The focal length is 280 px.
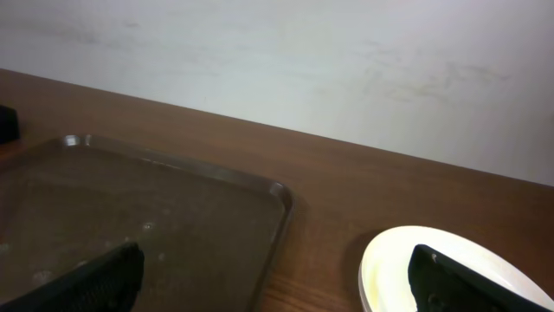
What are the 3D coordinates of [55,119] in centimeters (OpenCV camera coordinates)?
(-43.3, -7.1, 55.0)

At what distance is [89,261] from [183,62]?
18.83 inches

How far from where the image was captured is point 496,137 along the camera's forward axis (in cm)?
53.4

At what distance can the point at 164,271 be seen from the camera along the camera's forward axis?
0.919ft

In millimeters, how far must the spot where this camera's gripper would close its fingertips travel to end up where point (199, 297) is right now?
205

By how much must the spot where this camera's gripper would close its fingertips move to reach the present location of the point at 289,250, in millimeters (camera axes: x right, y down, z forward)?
(18, 76, 231)

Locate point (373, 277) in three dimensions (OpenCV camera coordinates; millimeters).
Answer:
(102, 126, 287)

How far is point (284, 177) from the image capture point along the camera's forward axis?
1.511ft

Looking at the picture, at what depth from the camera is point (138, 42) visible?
2.114 feet

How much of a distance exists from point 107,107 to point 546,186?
3.040 ft

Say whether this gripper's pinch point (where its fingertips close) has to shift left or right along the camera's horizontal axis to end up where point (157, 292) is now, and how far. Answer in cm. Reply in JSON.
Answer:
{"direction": "left", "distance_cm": 10.8}

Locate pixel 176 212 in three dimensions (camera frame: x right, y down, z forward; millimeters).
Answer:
(-125, 74, 357)

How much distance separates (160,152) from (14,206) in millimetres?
190

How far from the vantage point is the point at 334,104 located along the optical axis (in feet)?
1.93

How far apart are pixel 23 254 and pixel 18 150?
24.9 cm

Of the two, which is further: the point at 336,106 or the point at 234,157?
the point at 336,106

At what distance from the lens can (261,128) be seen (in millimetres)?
624

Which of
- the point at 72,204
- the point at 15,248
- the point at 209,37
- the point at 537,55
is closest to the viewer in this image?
the point at 15,248

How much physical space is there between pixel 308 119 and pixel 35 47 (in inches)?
29.18

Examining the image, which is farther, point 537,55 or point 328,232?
point 537,55

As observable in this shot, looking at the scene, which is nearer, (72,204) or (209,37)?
(72,204)

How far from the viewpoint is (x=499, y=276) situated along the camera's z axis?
0.30 metres

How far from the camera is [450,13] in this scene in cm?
47.1

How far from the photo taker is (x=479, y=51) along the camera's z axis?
1.585ft

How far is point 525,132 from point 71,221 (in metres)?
0.74

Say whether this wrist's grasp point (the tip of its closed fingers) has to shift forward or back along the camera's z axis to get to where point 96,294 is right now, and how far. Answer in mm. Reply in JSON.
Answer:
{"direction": "back", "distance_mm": 22}

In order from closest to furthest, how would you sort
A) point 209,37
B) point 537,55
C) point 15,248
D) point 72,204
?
point 15,248
point 72,204
point 537,55
point 209,37
